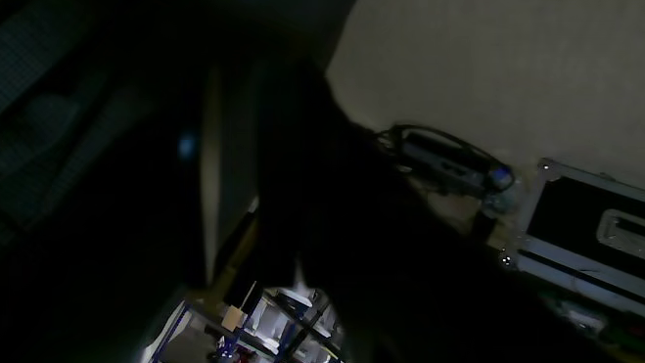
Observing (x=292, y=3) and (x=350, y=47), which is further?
(x=350, y=47)

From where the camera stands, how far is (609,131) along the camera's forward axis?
148.7 cm

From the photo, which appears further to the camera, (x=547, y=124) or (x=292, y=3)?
(x=547, y=124)

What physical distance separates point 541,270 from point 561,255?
69mm

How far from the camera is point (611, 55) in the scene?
1236 millimetres

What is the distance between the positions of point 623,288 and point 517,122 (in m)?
0.514

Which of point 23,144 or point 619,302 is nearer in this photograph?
point 23,144

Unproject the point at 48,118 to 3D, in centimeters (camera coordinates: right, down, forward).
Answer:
(-19.9, -4.5, 36.2)

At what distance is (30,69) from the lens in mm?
359

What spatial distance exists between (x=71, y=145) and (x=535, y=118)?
146.9 centimetres

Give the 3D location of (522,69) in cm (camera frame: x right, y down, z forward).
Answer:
(50.9, -29.3, 143.1)

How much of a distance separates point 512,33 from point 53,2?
1.183 meters

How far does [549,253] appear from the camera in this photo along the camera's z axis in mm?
1666

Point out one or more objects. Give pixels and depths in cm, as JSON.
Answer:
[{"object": "flight case", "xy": [641, 252], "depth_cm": 157.8}]

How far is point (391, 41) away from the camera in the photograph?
5.291 ft

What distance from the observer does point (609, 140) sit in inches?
59.91

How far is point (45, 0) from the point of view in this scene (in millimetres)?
370

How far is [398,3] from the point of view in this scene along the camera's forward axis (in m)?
1.433
